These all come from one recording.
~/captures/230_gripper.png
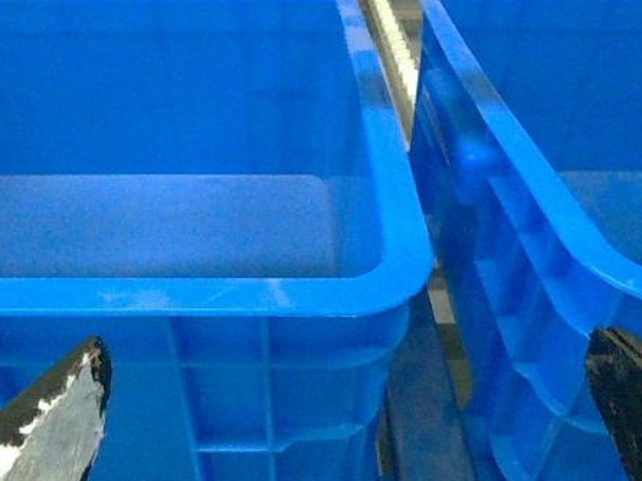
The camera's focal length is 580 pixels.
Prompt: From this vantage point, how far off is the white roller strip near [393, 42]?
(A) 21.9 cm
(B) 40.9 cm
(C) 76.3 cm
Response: C

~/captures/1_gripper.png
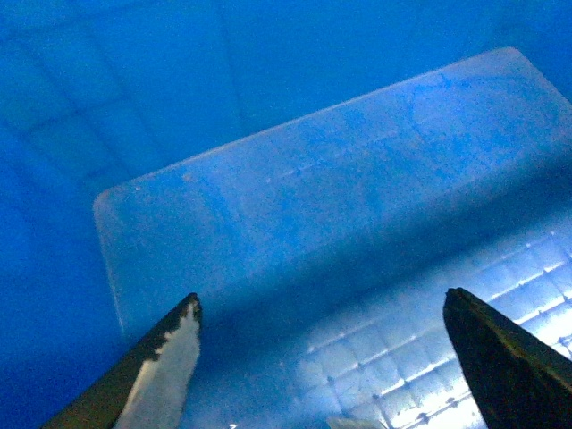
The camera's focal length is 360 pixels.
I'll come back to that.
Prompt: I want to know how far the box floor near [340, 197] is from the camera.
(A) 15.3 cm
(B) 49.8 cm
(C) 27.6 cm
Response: C

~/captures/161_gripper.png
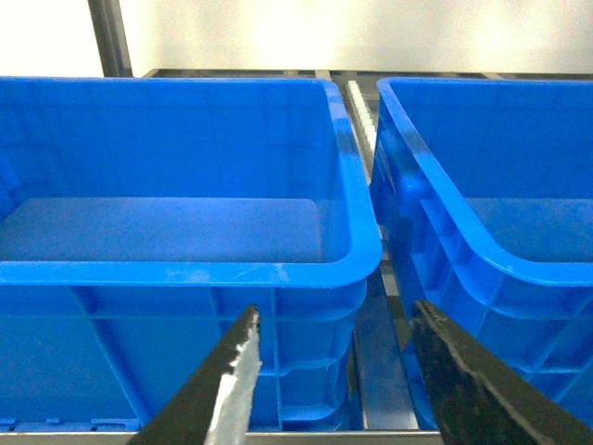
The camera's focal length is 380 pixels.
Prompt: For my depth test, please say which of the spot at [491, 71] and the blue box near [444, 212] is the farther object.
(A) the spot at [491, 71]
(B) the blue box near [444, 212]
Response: A

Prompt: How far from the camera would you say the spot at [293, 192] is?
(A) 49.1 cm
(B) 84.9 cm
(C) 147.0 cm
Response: A

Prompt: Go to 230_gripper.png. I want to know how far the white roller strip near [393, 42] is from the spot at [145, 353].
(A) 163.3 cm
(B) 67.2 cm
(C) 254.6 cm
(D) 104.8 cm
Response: B

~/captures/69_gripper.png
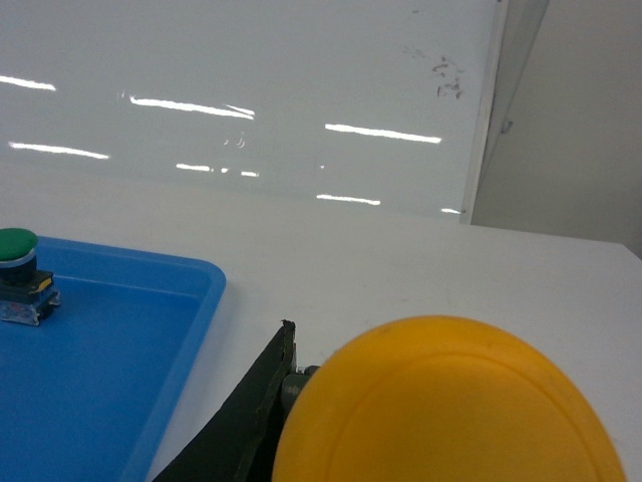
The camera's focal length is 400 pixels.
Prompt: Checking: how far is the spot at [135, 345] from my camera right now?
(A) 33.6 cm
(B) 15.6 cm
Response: A

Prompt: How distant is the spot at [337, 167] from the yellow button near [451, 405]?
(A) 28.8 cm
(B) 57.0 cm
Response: B

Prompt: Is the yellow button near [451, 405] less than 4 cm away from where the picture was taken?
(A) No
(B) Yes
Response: A

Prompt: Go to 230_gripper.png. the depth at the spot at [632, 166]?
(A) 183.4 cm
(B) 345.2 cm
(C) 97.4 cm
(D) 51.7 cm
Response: D

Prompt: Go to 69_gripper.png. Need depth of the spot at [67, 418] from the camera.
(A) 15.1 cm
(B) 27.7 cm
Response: B

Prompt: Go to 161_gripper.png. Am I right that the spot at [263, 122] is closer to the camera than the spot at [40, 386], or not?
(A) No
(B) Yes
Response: A

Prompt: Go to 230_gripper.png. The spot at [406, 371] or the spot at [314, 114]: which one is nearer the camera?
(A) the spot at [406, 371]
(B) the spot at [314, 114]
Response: A

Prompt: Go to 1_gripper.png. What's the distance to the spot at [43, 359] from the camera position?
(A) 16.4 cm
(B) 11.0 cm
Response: A

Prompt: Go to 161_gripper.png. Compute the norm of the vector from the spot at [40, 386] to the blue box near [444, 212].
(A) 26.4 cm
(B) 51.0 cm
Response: A

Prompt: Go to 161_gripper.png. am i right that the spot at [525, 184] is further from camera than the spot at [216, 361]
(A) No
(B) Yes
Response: B

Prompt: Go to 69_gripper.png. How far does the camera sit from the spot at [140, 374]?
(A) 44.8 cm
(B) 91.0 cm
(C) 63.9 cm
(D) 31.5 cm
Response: D

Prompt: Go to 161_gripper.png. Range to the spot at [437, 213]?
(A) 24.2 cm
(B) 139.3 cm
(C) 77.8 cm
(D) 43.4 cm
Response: A

